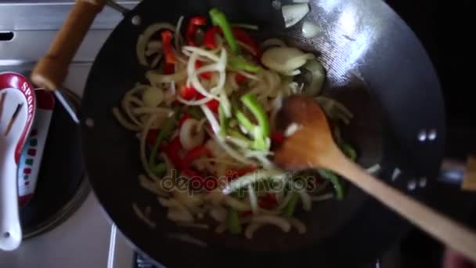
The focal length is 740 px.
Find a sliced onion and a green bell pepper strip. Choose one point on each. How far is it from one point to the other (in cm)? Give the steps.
Sliced onion: at (253, 179), depth ≈ 62.5 cm
Green bell pepper strip: at (261, 120), depth ≈ 63.0 cm
Difference in the image plane ≈ 5.0 cm
Depth difference = 63.0 - 62.5 = 0.5 cm
Distance = sqrt(difference in the image plane^2 + depth difference^2) = sqrt(5.0^2 + 0.5^2) = 5.0 cm
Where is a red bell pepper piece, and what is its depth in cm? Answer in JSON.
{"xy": [167, 46], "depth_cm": 65.6}
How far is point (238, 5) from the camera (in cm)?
67.9
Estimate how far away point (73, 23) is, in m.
0.576
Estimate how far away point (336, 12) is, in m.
0.675
